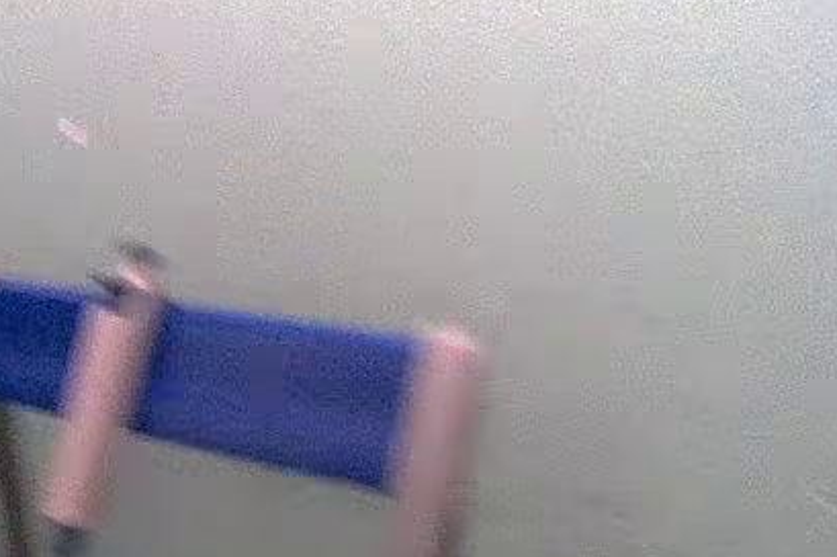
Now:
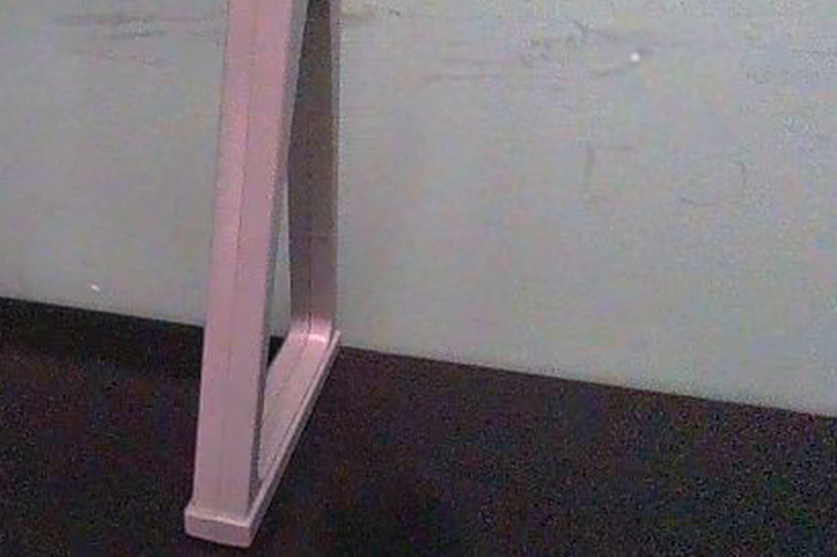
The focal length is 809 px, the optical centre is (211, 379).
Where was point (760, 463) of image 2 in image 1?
out of view
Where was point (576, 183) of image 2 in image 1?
out of view
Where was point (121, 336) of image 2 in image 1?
out of view
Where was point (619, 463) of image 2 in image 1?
out of view
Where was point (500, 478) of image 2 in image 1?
out of view
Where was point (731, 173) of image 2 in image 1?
out of view
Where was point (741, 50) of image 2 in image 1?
out of view
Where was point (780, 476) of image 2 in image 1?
out of view
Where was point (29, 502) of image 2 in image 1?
out of view
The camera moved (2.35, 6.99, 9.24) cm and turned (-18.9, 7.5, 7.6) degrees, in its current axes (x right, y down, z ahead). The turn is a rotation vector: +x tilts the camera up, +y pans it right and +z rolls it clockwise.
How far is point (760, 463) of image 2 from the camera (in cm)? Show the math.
In image 1: out of view, so can't triangulate
Depth ≈ 33.8 cm
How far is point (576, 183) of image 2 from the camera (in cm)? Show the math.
In image 1: out of view, so can't triangulate
Depth ≈ 36.9 cm
